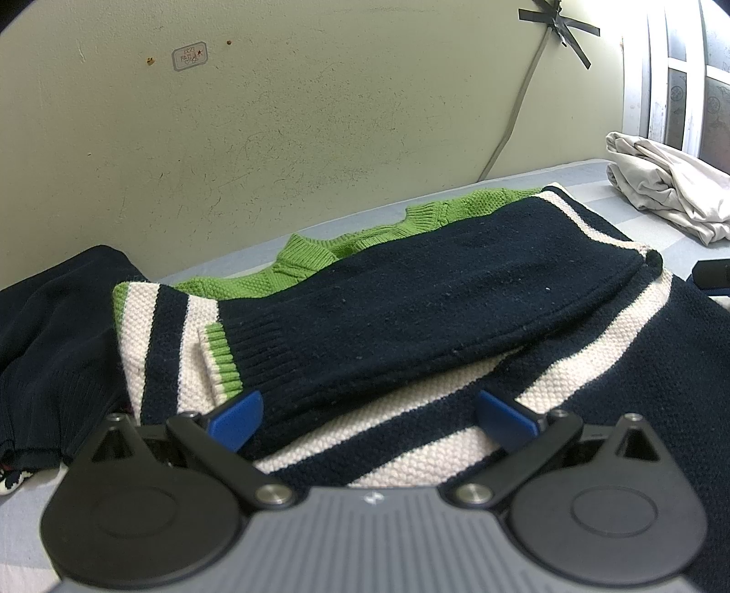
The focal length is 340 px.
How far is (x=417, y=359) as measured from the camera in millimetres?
144

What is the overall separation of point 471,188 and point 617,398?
1.067 ft

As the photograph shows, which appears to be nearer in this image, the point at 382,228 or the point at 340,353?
the point at 340,353

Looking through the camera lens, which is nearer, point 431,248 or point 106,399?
point 106,399

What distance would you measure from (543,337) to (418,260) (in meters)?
0.093

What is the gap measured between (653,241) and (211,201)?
0.431m

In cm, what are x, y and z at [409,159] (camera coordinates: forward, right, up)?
(35.4, 4.1, 17.4)

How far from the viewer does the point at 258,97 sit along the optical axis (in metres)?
0.256

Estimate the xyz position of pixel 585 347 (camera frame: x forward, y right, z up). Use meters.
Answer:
(0.150, 0.109, -0.016)

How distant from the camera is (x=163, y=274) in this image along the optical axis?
1.012 ft

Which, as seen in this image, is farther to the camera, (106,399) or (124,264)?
(124,264)

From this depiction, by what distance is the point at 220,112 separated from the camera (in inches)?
9.79

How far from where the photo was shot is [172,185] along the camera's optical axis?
267 millimetres

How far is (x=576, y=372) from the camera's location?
5.47 inches

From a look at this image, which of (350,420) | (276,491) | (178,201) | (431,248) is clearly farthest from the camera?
(178,201)

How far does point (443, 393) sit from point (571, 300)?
93 mm

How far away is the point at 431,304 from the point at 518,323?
0.146 ft

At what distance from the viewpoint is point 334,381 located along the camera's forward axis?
135 mm

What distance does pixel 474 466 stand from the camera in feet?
0.396

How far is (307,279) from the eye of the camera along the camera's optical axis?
223mm

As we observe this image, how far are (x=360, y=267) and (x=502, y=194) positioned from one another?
0.152 metres

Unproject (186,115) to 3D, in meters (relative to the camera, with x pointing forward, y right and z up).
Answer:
(0.236, -0.167, 0.180)

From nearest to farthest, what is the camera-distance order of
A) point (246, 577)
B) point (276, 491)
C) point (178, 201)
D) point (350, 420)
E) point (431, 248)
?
point (246, 577) → point (276, 491) → point (350, 420) → point (431, 248) → point (178, 201)
